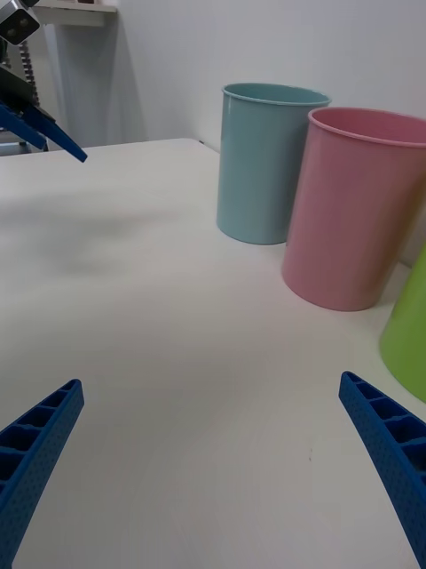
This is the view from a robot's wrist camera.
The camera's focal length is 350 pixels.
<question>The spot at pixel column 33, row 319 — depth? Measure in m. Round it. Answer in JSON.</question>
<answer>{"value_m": 0.42}</answer>
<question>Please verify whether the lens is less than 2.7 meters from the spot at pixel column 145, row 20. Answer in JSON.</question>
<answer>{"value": true}</answer>
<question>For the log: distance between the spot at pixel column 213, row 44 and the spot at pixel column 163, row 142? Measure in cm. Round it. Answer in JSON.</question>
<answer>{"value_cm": 28}</answer>
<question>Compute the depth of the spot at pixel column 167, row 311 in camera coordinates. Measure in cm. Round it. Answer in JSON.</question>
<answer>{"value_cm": 45}</answer>
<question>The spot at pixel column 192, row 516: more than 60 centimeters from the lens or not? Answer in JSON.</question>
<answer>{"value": false}</answer>
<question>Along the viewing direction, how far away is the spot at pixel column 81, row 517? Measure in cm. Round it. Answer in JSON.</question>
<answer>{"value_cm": 26}</answer>
